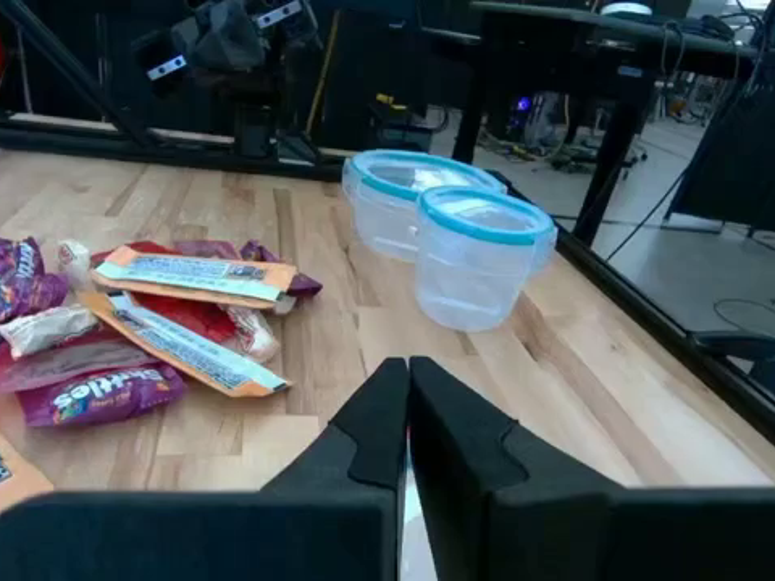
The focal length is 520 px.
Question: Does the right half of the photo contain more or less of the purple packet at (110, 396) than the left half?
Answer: less

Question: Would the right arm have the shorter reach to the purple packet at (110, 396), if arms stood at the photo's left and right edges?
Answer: no

